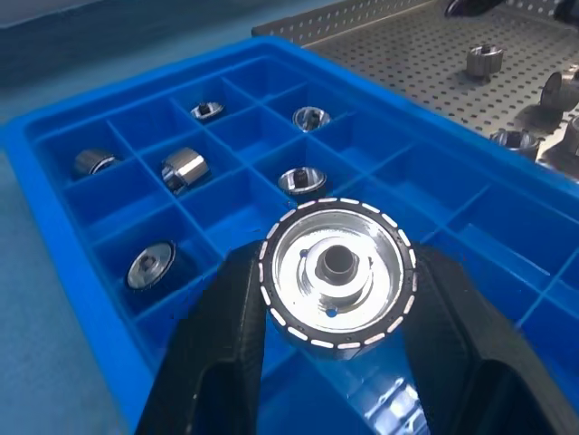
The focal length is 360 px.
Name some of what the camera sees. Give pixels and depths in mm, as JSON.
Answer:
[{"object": "metal rollers", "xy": [336, 268], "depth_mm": 86}]

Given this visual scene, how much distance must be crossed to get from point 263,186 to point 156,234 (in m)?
0.072

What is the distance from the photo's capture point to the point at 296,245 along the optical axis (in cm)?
9.3

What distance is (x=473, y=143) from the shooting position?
0.214 meters

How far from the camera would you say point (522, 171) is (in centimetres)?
19.7

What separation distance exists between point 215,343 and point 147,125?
0.261 m

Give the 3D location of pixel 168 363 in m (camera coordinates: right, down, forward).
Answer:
(-0.022, 0.026, 0.063)

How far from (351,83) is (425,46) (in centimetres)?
25.0

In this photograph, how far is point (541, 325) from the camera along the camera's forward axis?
172 millimetres

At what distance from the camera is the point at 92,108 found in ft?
0.848

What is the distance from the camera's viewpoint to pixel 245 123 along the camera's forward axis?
284 mm

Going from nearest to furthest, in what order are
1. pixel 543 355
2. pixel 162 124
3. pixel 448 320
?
pixel 448 320
pixel 543 355
pixel 162 124

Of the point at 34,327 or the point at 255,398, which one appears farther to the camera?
the point at 34,327

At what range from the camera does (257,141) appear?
0.967 ft

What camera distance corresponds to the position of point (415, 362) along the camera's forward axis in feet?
0.279

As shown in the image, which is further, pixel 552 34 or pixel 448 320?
pixel 552 34

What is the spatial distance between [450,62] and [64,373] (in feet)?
1.558

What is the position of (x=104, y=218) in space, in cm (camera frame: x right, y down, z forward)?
(-13.0, -0.1, 24.3)
